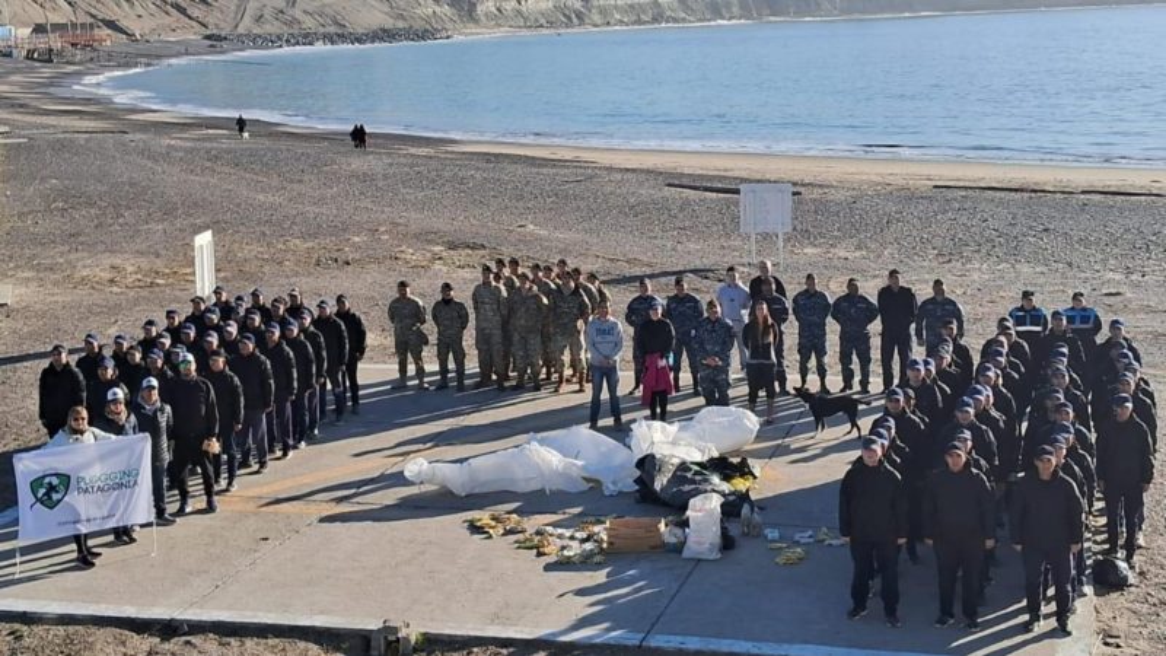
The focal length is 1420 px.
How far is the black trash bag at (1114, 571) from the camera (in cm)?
1206.2
